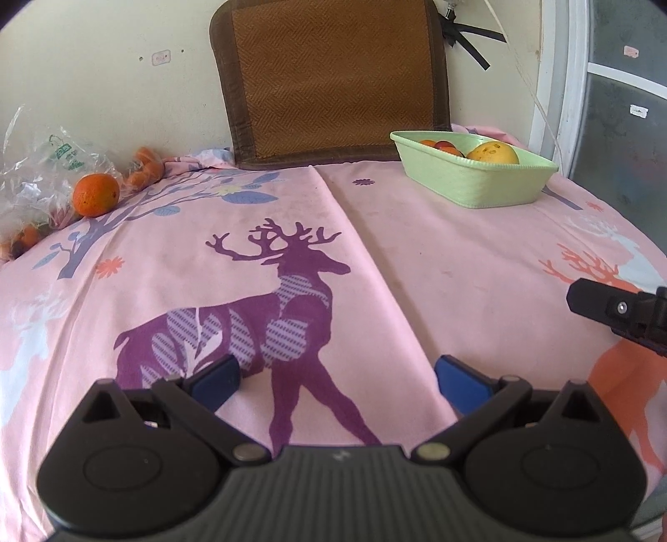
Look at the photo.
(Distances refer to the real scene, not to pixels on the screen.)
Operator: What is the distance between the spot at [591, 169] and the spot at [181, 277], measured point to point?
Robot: 28.2 inches
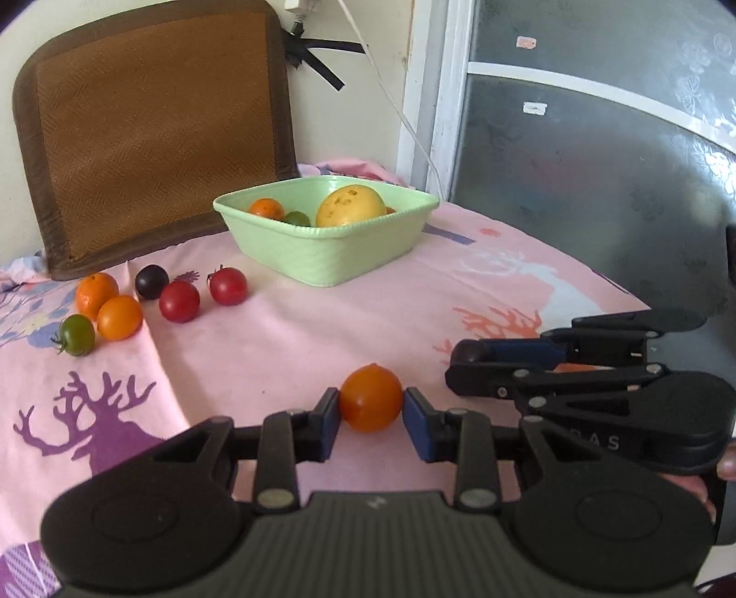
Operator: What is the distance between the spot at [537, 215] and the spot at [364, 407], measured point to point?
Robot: 19.8 inches
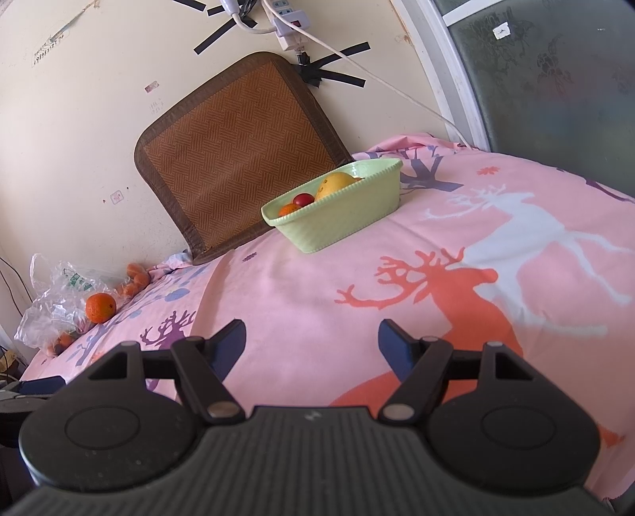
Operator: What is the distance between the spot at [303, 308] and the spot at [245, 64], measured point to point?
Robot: 20.1 inches
